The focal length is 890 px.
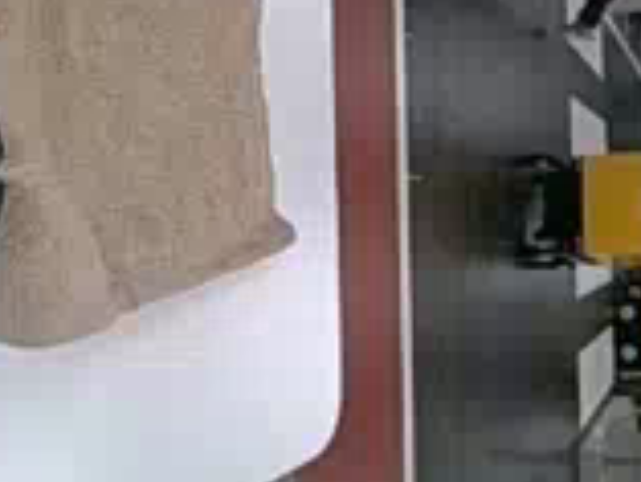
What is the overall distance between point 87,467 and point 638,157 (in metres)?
4.503

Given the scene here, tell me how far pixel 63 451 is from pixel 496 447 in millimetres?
4110

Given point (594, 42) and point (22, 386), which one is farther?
point (594, 42)

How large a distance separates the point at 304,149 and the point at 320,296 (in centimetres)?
9.2

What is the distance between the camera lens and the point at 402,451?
306.4cm

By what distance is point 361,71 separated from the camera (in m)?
2.762

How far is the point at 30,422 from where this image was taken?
332 mm

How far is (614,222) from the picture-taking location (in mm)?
4537

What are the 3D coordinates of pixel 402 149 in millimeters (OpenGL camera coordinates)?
(284, 328, -3114)

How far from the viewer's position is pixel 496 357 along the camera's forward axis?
4.305m

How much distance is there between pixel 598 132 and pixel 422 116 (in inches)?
190.41

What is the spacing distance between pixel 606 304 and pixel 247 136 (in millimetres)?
7880

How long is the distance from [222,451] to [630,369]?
8.570 meters

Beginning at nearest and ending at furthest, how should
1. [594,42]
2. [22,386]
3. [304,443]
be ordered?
[22,386]
[304,443]
[594,42]

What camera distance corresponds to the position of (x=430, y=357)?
337.1 cm

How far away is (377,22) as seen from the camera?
2897 mm

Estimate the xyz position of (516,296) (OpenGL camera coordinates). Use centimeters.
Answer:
(102.3, -27.9, -471.3)

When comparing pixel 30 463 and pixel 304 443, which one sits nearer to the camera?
pixel 30 463

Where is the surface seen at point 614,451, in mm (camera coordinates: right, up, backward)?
(2486, -1766, -7730)

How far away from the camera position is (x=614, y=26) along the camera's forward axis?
9.082 m

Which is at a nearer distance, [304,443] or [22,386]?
[22,386]

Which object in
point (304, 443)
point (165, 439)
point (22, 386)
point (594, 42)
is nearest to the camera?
point (22, 386)

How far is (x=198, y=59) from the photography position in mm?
410
